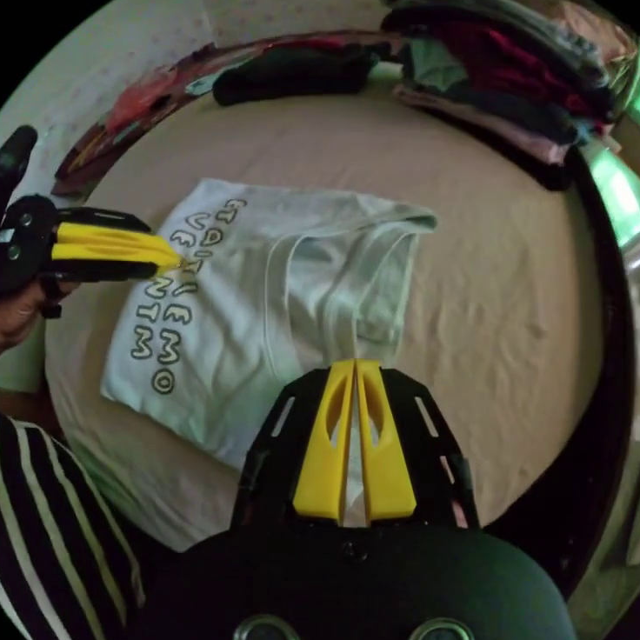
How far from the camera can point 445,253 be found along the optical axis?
0.699ft

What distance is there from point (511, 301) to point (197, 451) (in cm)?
32.7

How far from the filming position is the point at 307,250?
0.709 ft

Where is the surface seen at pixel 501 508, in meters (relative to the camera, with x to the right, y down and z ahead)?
(0.156, 0.158, 0.129)

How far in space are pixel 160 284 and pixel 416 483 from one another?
0.854ft

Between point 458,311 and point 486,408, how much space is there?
0.087 m

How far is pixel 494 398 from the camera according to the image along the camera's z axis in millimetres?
163

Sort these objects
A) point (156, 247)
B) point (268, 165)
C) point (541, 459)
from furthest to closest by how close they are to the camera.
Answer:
point (268, 165), point (156, 247), point (541, 459)

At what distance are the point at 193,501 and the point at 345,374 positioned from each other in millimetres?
206

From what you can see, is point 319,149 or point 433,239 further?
point 319,149

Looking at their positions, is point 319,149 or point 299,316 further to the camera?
point 319,149

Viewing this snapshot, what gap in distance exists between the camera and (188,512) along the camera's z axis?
0.169m

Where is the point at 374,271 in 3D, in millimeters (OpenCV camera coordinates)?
(45, -41, 202)

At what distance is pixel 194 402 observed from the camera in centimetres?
19.5

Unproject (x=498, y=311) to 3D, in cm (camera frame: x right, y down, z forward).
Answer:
(16.2, -1.4, 18.7)

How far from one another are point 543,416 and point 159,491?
38.5cm

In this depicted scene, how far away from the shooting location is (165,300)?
8.38 inches

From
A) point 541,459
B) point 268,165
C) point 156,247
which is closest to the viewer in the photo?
point 541,459

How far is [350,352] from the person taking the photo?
17.7cm

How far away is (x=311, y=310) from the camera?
193mm

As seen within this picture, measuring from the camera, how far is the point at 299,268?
0.212 m

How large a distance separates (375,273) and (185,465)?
9.63 inches

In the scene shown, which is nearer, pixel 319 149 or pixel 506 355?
pixel 506 355
